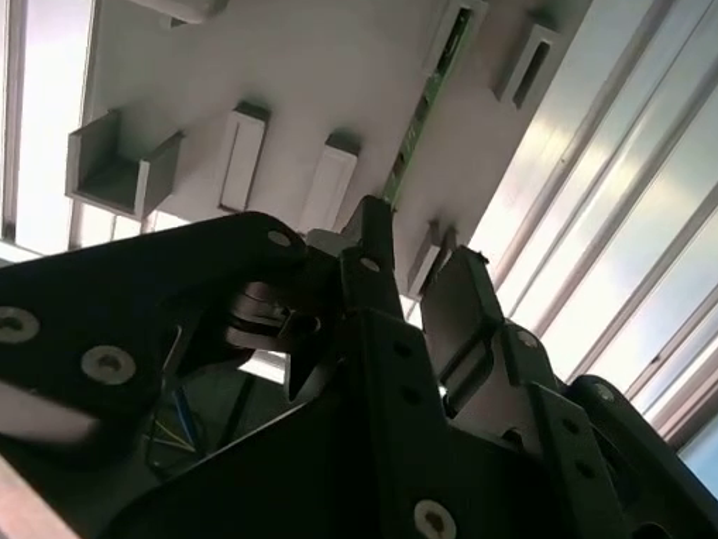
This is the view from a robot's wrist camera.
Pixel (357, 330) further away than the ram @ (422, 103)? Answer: No.
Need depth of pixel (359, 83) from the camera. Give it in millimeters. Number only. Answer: 267
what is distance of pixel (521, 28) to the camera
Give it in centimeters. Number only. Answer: 25
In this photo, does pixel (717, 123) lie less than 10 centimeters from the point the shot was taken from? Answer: No.
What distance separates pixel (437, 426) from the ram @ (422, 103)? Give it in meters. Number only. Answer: 0.21
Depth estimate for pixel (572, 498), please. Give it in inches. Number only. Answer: 3
